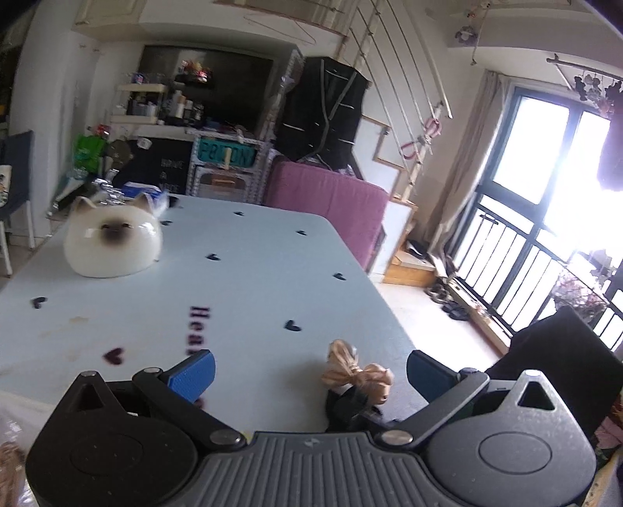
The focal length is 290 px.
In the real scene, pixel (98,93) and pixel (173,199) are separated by 182.4 cm, point to point.
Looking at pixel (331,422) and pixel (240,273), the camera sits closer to pixel (331,422).
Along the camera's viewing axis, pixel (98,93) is 136.1 cm out.
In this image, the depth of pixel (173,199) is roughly 69.2 cm.
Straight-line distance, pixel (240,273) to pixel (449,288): 243.7 cm.
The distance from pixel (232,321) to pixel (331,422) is 19.8 cm.
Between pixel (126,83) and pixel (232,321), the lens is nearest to pixel (232,321).
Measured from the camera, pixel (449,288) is 248.5 cm away.
